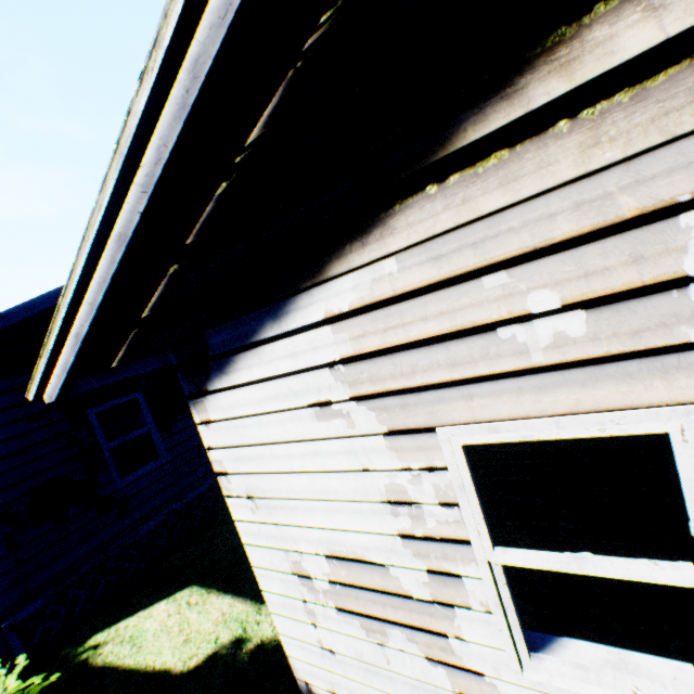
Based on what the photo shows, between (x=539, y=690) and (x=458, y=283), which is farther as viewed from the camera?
(x=539, y=690)

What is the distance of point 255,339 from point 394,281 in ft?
3.57

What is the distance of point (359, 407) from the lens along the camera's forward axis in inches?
81.7

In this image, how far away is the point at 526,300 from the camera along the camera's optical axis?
58.8 inches

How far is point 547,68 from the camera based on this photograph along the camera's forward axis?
4.16 feet

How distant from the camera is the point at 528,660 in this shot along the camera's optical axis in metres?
2.00

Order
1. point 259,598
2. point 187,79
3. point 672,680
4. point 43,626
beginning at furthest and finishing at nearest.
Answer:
1. point 43,626
2. point 259,598
3. point 672,680
4. point 187,79

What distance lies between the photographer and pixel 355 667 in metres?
2.75

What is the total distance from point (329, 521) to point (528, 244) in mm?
2142

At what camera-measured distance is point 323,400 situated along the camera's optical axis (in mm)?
2201

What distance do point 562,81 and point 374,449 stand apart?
1.89 m

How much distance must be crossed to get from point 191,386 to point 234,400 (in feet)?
1.63

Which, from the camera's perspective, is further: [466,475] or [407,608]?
[407,608]

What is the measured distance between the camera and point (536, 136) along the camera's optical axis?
1.33m

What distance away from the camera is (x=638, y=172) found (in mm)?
1219

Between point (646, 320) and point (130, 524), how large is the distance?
27.1 ft

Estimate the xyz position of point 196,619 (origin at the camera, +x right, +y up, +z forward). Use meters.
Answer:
(-2.15, -3.91, 4.97)

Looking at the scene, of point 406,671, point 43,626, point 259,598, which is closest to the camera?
point 406,671

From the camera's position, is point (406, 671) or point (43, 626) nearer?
point (406, 671)

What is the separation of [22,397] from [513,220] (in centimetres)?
756

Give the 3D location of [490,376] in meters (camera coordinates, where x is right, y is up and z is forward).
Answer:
(0.68, -0.14, 1.65)

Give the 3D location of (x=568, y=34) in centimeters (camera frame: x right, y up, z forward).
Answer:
(78, 110, 122)

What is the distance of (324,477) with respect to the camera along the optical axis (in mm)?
2375
